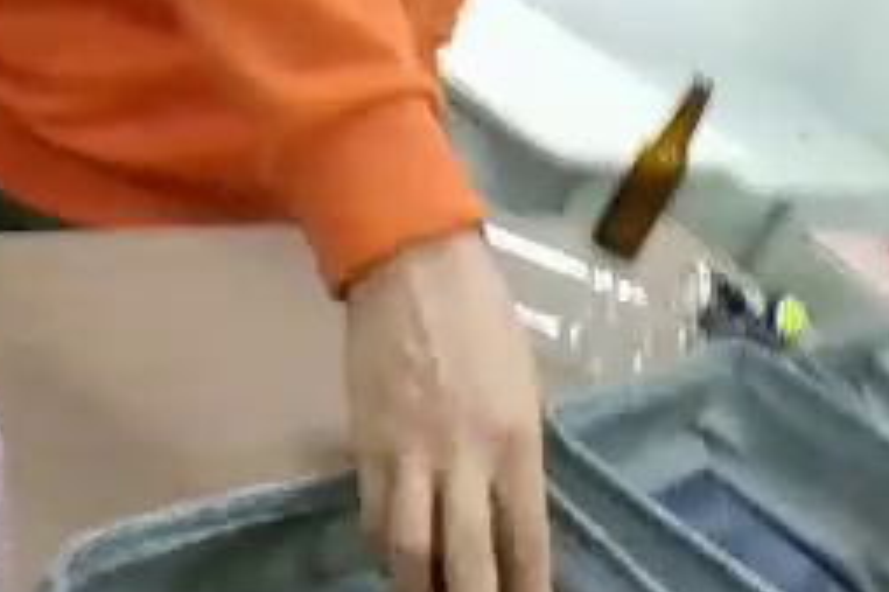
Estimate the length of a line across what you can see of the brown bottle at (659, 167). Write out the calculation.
Actual span ≈ 18.6 cm
Edge pixels: (610, 250), (709, 85)
Span in the image = √((709 − 610)² + (250 − 85)²) = 192 px
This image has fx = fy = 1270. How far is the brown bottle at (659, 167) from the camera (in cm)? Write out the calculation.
Depth = focal length × actual span ÷ span in the image = 1270 × 18.6 ÷ 192 = 123.0 cm
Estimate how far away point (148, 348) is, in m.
0.720
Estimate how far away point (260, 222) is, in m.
0.968
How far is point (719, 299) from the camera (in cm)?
112.6
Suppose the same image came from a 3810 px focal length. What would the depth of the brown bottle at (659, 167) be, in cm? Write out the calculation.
Depth = focal length × actual span ÷ span in the image = 3810 × 18.6 ÷ 192 = 369.1 cm
